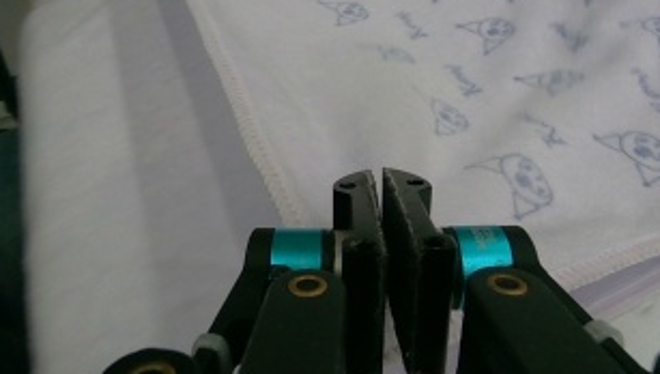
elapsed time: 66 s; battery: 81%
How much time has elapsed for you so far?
66 seconds
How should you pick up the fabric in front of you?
Pinch it gently by an edge.
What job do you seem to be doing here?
Possibly handling or folding fabric.
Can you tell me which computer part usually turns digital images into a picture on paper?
A printer.
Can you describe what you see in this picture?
A black gripper with teal bands is in front of a white cloth printed with blue cartoon faces, lying on a pale surface.
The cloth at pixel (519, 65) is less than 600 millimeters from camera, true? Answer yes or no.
yes
